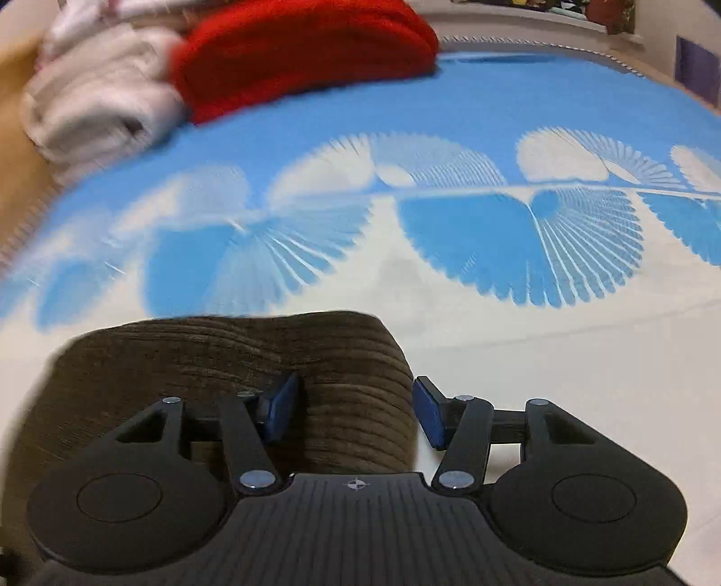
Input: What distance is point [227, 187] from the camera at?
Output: ~436 mm.
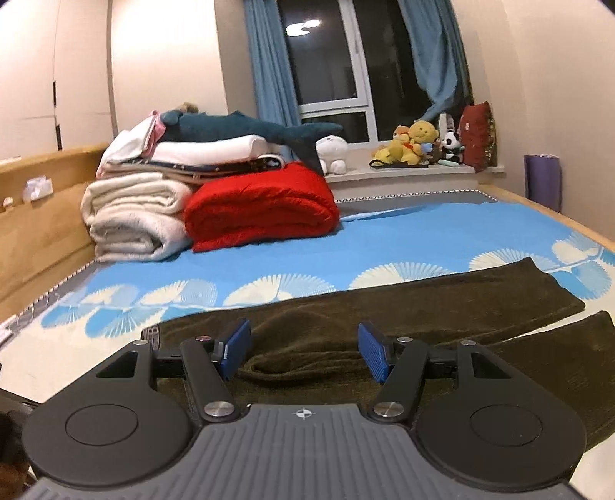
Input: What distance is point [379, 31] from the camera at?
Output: ~1794 mm.
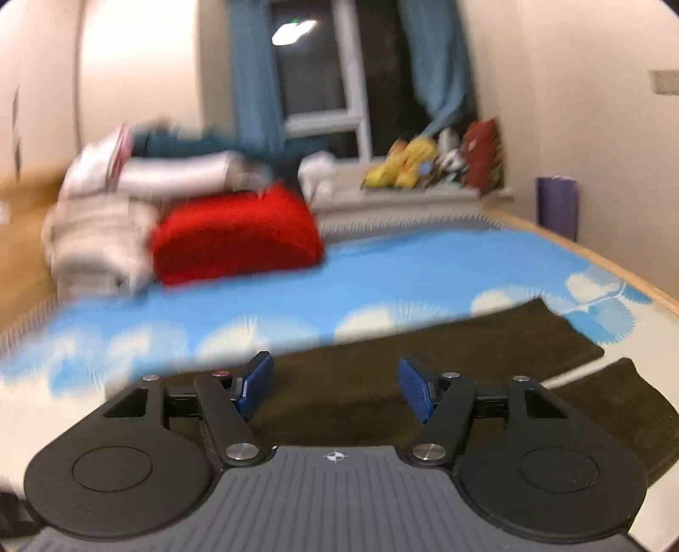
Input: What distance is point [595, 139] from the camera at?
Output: ~912 mm.
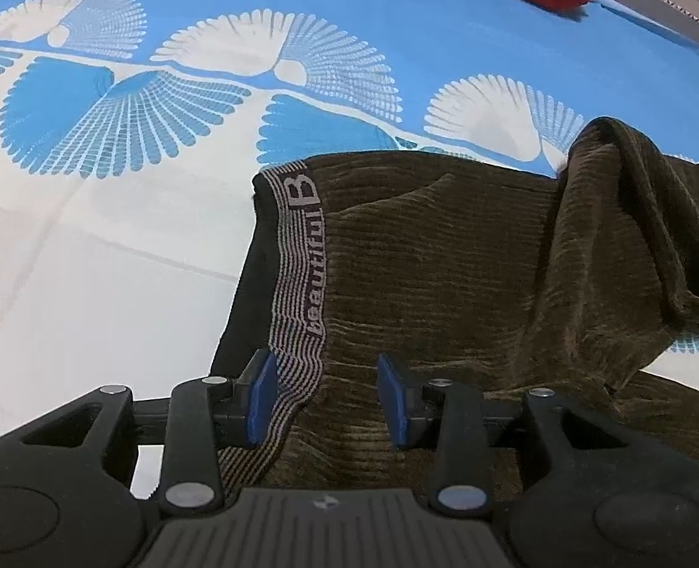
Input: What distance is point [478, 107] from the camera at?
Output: ~461 mm.
